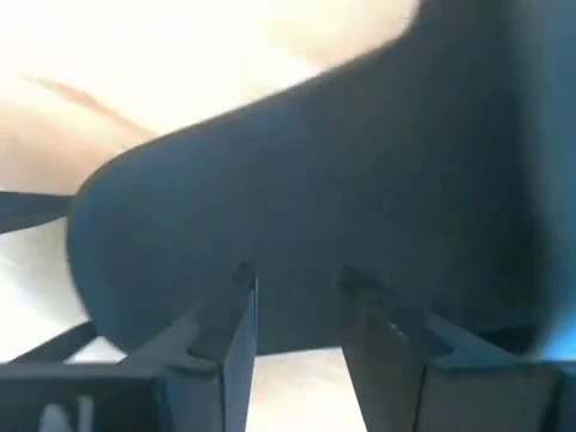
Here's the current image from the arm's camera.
Input: ok so the surface at [60, 323] and the surface at [283, 64], which one is further away from the camera in this shot
[A] the surface at [60, 323]
[B] the surface at [283, 64]
Output: A
Input: Range to the surface at [433, 179]?
[A] 3.6 inches
[B] 5.1 inches
Output: B
Input: How far does the camera sit from the surface at [303, 340]?
[A] 5.7 inches
[B] 11.2 inches
Output: A
Input: What distance is there between the surface at [78, 55] and the surface at [60, 323]?
[A] 6.9 inches
[B] 4.7 inches
Output: B
Input: Depth to the surface at [192, 166], please.
[A] 2.3 inches
[B] 5.4 inches
[C] 3.5 inches
[D] 8.3 inches
Output: B
Input: From the camera, how far is the surface at [78, 55]?
[A] 31.7 inches
[B] 5.8 inches
[C] 18.1 inches
[D] 10.3 inches
Output: B
